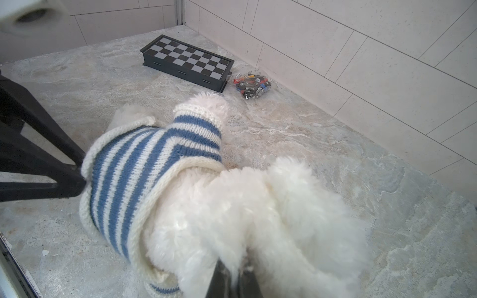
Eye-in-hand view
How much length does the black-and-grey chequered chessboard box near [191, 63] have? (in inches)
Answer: 9.8 inches
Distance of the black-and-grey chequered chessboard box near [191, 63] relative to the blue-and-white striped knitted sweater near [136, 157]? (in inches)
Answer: 17.7 inches
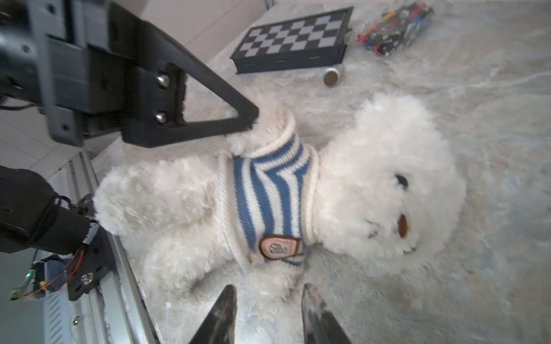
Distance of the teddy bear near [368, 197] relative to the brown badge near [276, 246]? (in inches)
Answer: 3.1 inches
